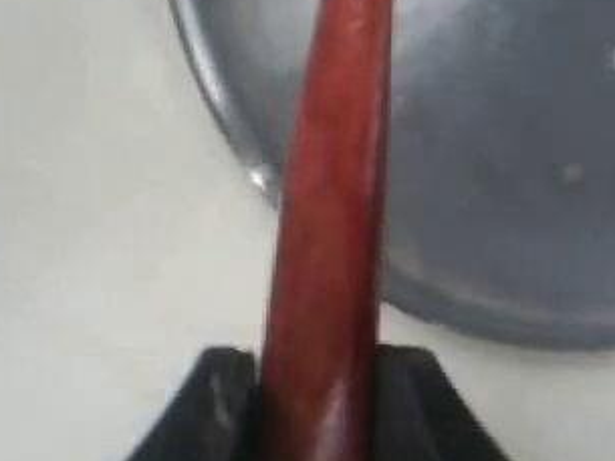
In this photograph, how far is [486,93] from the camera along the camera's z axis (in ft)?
0.679

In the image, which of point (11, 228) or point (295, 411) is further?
point (11, 228)

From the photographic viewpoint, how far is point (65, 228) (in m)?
0.189

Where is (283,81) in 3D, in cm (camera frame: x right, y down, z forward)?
(-0.5, -2.8, 18.6)

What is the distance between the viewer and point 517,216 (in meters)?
0.215

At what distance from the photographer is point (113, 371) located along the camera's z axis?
201 mm

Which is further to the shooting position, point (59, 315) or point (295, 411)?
point (59, 315)

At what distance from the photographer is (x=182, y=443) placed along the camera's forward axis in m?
0.093

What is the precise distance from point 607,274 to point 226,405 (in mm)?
144

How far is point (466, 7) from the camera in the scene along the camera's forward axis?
0.201 m

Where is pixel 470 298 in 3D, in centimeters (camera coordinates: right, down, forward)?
(3.5, 1.5, 21.4)

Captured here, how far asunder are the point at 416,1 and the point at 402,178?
3.6 centimetres

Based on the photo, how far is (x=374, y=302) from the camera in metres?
0.111

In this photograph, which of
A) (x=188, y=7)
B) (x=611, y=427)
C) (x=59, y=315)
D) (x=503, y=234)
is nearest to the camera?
(x=188, y=7)

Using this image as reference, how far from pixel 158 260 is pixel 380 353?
9.1cm

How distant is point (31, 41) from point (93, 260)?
0.043 m

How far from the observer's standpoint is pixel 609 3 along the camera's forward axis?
0.210m

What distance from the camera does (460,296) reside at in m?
0.214

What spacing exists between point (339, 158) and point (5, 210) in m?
0.098

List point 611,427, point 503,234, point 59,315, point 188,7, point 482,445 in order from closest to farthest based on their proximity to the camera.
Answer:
point 482,445 < point 188,7 < point 59,315 < point 503,234 < point 611,427

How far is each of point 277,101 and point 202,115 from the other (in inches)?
0.62

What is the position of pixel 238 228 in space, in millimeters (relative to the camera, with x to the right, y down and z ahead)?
(-14, 0, 200)

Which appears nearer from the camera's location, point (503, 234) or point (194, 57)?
point (194, 57)
